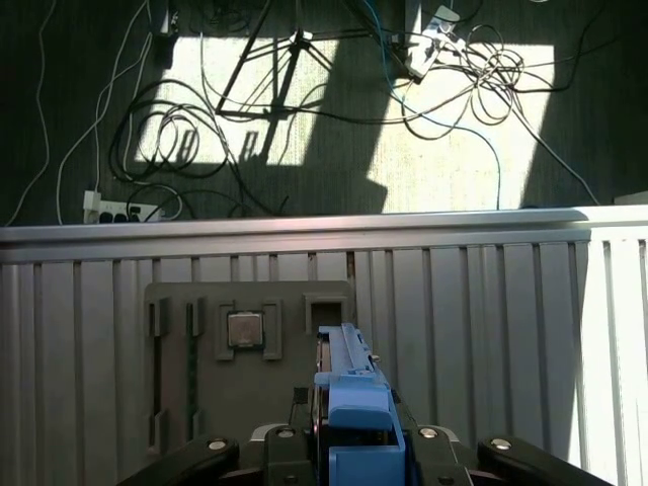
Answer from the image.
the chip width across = 3.3 centimeters
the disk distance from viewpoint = 12.1 centimeters
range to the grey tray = 39.5 centimeters
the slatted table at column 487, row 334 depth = 42.2 centimeters
